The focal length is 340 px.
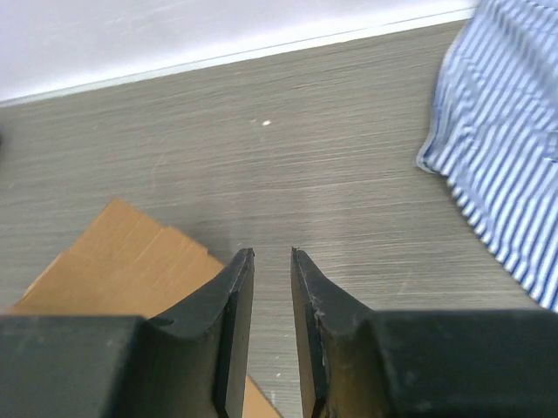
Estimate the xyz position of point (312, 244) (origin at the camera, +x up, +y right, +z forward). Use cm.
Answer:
(-3.6, 4.4, 39.3)

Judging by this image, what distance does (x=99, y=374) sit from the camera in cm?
3.1

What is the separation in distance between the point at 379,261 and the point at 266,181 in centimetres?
16.5

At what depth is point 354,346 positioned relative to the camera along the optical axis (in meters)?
0.044

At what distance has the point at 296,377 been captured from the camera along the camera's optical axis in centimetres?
36.1

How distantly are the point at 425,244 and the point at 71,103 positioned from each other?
57.7 centimetres

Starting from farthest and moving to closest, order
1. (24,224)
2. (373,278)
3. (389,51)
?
1. (24,224)
2. (389,51)
3. (373,278)

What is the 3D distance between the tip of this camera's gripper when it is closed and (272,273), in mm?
253

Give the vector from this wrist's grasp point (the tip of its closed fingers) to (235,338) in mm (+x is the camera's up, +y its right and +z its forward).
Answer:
(-16, -8, -58)

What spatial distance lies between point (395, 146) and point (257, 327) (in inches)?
10.27

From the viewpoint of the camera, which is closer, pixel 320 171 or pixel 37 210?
pixel 320 171

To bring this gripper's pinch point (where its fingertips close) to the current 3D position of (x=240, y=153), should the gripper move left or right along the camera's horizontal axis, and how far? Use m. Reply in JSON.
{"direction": "left", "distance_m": 0.043}

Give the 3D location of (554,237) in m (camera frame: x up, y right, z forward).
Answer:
(-0.023, 0.264, 0.319)

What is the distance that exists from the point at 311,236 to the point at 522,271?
0.209 m

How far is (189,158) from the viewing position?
0.470m

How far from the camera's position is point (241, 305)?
0.348ft

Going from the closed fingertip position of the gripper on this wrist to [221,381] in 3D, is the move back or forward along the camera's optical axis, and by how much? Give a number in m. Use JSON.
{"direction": "back", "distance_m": 0.078}

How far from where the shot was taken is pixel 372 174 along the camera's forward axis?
0.394m

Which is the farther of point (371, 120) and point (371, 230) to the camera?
point (371, 120)

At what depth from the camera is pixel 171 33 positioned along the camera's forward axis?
1.561 feet

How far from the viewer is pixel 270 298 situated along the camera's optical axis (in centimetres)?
39.0

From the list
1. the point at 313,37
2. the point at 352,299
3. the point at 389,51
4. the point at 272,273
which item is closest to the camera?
the point at 352,299

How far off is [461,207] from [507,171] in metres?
0.056

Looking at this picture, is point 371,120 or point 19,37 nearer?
point 371,120

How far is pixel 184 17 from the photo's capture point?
17.77 inches

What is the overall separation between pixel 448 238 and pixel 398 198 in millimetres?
66

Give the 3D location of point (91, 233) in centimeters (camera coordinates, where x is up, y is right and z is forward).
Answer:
(-1.7, -14.8, 27.6)
